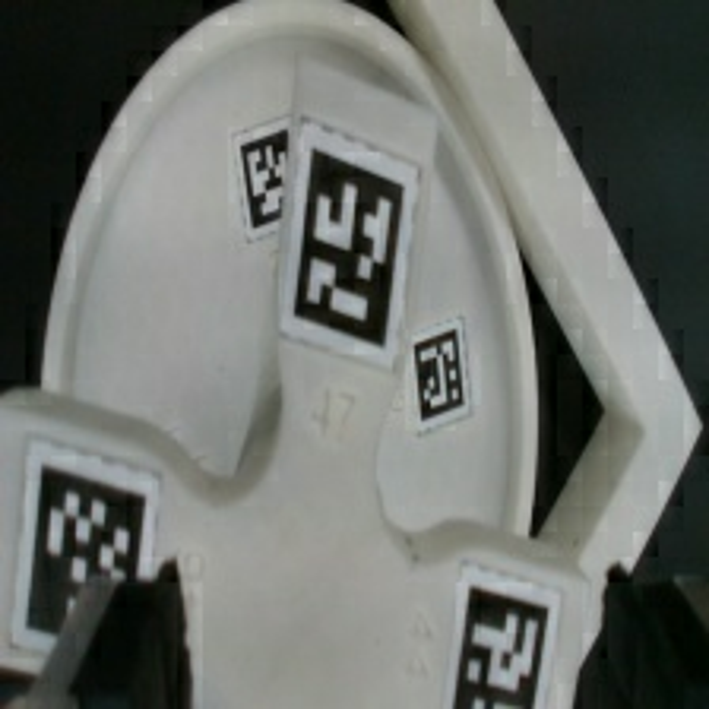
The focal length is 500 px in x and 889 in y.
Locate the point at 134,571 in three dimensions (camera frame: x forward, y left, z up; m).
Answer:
(0.101, 0.045, -0.025)

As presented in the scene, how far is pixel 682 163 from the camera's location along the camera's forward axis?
237mm

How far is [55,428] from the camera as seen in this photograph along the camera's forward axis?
0.097 metres

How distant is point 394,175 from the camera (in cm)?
10.2

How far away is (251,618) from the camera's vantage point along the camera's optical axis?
0.346 ft

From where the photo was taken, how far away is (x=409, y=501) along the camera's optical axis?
0.225 meters

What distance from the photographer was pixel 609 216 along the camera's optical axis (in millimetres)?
233

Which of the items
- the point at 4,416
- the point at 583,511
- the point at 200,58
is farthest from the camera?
the point at 583,511

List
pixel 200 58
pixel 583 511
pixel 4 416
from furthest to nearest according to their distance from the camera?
1. pixel 583 511
2. pixel 200 58
3. pixel 4 416

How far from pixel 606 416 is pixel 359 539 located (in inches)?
6.76

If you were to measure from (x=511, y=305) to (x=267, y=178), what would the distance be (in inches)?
4.23

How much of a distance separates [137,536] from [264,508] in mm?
25

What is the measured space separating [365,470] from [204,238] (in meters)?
0.128

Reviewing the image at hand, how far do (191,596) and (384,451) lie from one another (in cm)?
12.8

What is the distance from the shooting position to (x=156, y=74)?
0.630 ft

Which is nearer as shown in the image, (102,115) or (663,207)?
(102,115)

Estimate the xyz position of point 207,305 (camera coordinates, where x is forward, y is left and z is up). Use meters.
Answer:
(0.210, 0.064, 0.010)

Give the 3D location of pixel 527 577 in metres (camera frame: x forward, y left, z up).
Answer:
(0.114, -0.038, -0.029)

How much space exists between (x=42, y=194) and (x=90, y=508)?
0.458 ft

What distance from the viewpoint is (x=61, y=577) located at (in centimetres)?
9.9

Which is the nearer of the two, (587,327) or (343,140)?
(343,140)

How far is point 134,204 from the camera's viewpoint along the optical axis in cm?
20.3

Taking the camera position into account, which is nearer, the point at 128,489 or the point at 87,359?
the point at 128,489
